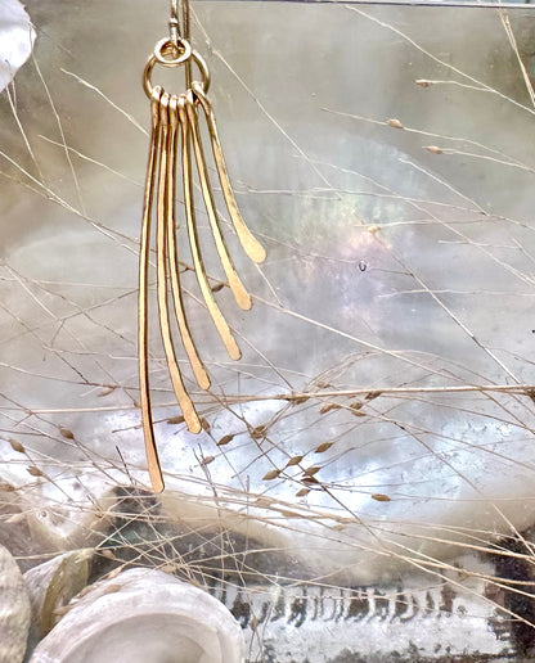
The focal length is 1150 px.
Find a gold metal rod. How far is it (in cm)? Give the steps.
Pixel: (142, 302)
Edge pixels: (153, 487), (157, 86)
Size in pixels = √((157 - 153)² + (487 - 86)²) = 401 px
Actual size ≈ 5.2 cm
Distance = focal length · actual size / size in pixels = 1150 · 5.2 / 401 = 14.9 cm
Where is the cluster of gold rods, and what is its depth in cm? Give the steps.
Pixel: (161, 188)
Edge pixels: (161, 488), (172, 22)
Size in pixels = √((172 - 161)² + (488 - 22)²) = 466 px
Actual size ≈ 5.8 cm
Distance = focal length · actual size / size in pixels = 1150 · 5.8 / 466 = 14.3 cm
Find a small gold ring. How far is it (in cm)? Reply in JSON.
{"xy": [176, 64], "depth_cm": 14.1}
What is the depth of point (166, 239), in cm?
14.3
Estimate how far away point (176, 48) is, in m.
0.14
